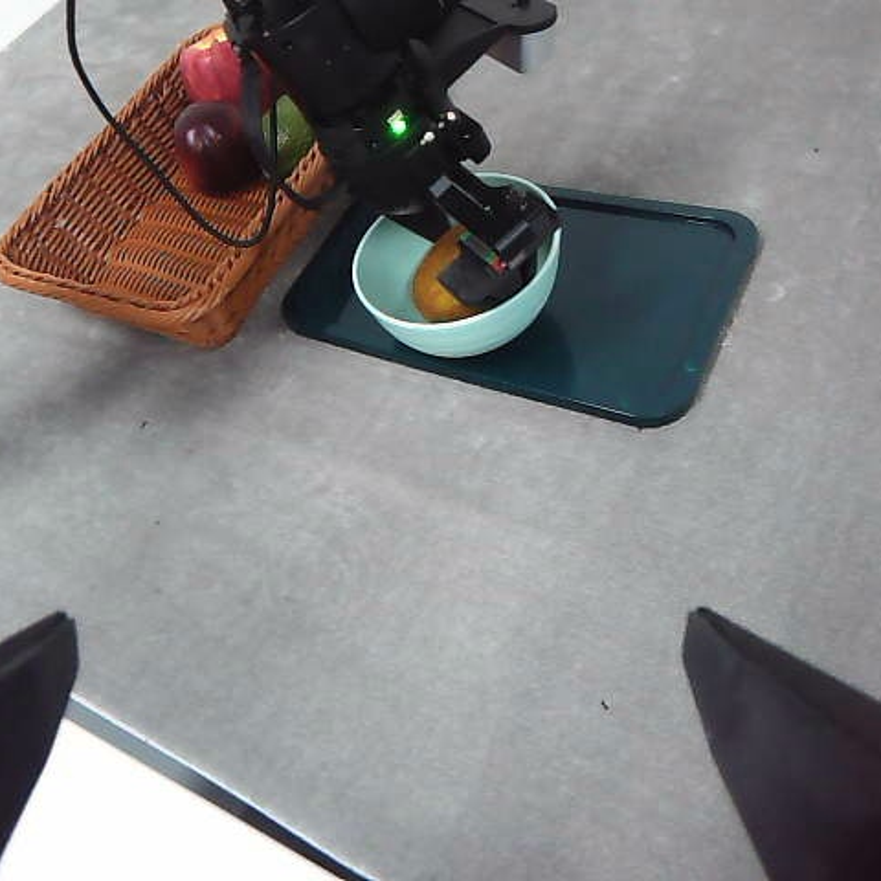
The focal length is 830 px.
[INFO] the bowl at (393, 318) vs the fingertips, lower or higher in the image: Higher.
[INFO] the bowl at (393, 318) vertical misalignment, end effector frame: Down by 36 mm.
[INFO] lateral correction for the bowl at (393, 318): Right by 8 mm.
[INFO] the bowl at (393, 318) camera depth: 479 mm.
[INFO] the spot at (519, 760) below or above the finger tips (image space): Below.
